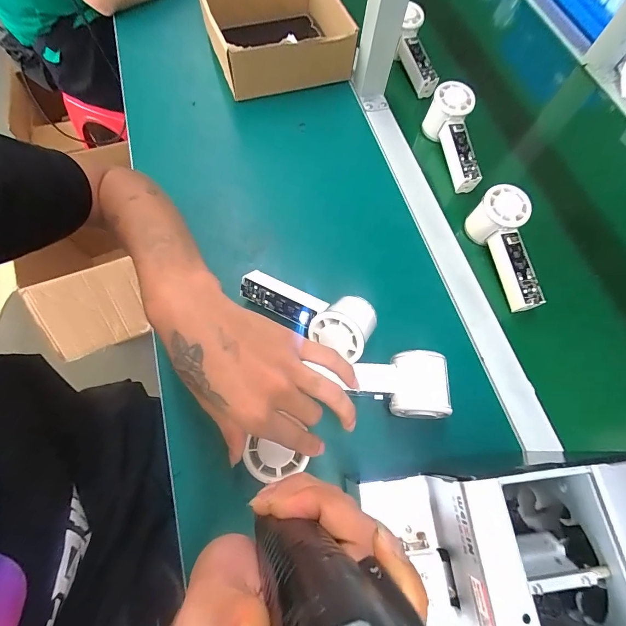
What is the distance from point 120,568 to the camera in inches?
14.44

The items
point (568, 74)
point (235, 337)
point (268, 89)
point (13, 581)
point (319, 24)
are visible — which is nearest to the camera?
point (235, 337)

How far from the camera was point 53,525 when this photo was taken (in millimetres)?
307

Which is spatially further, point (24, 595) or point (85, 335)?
point (85, 335)

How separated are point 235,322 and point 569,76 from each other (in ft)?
2.780

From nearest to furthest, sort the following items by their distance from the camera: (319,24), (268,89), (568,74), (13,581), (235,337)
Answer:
1. (235,337)
2. (13,581)
3. (268,89)
4. (319,24)
5. (568,74)

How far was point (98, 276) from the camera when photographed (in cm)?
77.3

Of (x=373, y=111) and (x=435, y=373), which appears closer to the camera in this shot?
(x=435, y=373)

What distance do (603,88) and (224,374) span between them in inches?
33.48

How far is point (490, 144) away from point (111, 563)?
0.872 meters

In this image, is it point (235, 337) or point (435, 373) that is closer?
point (235, 337)

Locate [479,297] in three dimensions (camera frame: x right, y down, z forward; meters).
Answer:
(0.205, -0.019, 0.423)

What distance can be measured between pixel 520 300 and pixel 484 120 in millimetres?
414

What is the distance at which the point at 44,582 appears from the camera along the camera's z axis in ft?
0.947

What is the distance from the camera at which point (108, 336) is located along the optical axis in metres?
0.803

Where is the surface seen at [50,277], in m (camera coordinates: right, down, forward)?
(-0.585, -0.080, 0.763)

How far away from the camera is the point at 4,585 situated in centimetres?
26.3

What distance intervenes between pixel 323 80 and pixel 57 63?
0.705 meters

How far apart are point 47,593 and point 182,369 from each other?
0.800 ft

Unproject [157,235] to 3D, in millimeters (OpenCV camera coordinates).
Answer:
(-128, -64, 282)

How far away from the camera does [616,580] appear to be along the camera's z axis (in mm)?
206

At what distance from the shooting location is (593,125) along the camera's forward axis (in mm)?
707

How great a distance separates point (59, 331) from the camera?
77.3 cm
